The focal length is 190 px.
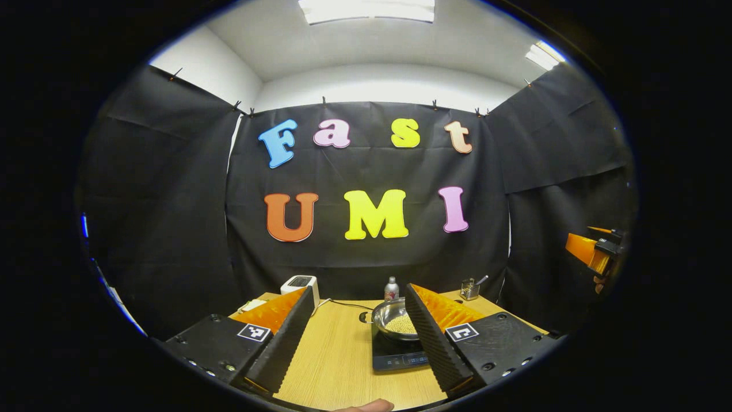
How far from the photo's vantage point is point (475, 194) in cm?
108.0

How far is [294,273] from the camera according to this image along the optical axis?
0.946 meters

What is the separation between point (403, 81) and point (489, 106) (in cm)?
90.5

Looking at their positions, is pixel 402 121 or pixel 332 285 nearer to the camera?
pixel 332 285

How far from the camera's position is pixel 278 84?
1.269m

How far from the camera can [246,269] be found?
0.888 meters

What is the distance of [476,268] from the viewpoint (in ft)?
3.099

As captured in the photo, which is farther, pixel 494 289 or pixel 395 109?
pixel 395 109

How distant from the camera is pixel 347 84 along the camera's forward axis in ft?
4.108

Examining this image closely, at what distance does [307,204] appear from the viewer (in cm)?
101.4

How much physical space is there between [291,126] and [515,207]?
1672 millimetres

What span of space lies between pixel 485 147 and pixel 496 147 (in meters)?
0.147

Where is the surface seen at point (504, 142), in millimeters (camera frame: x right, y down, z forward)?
(1097, -577, 1065)

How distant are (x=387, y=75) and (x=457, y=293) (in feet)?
6.445

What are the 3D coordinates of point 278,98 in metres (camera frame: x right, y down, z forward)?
(-0.768, -1.092, 1.232)

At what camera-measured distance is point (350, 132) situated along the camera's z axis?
1136mm

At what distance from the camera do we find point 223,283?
721mm

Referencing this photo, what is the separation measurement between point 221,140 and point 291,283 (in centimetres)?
110.0

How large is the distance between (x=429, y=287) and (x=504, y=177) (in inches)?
40.45

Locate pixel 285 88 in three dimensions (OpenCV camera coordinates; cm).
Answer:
(-73.7, -123.5, 125.3)
